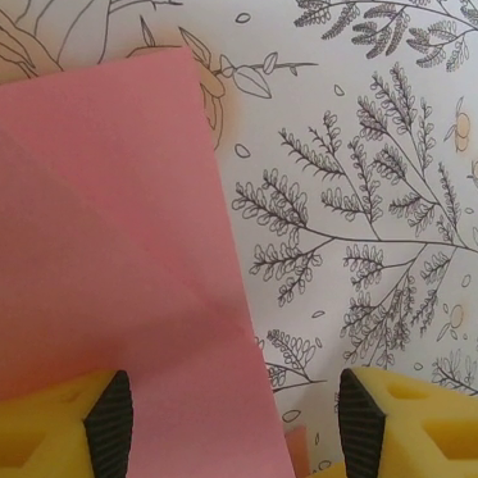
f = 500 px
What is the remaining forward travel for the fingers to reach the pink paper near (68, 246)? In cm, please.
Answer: Looks like 0.7 cm.
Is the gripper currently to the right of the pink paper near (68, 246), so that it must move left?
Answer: yes
